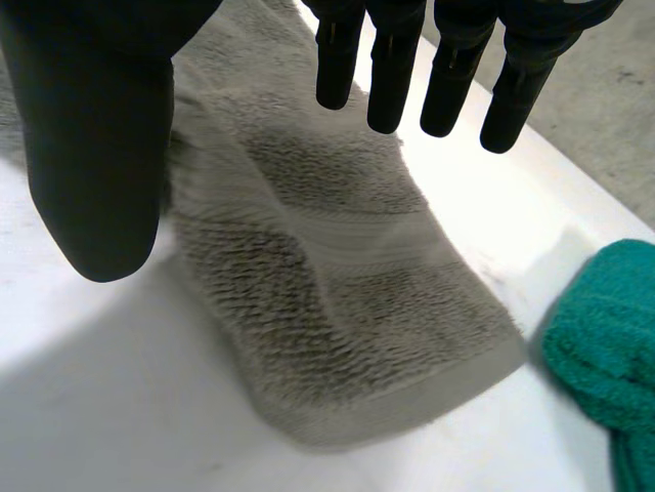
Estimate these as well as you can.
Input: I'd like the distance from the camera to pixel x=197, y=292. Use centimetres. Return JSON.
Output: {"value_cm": 15.0}
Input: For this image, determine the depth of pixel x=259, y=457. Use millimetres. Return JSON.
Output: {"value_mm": 129}
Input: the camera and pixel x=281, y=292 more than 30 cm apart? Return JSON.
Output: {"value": false}
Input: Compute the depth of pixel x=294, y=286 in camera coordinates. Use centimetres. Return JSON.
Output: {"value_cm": 17.0}
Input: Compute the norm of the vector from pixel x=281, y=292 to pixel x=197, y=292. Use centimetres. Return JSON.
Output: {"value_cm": 3.4}
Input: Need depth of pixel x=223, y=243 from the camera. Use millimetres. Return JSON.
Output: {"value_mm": 166}
